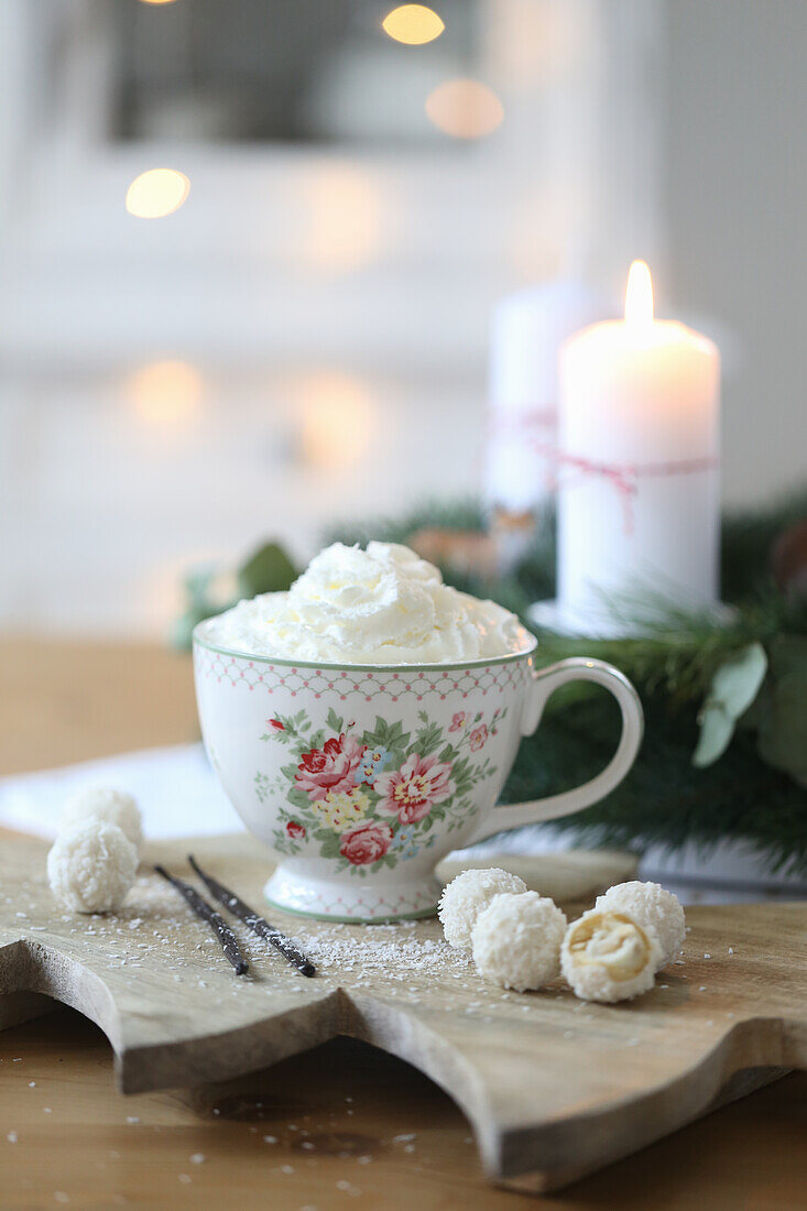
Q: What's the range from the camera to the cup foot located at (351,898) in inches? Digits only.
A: 23.7
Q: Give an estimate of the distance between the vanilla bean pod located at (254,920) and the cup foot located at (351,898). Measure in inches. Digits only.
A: 1.3
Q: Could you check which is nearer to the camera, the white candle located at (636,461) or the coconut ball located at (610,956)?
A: coconut ball
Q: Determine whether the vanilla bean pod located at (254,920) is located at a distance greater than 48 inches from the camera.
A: no
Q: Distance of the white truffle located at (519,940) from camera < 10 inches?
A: no
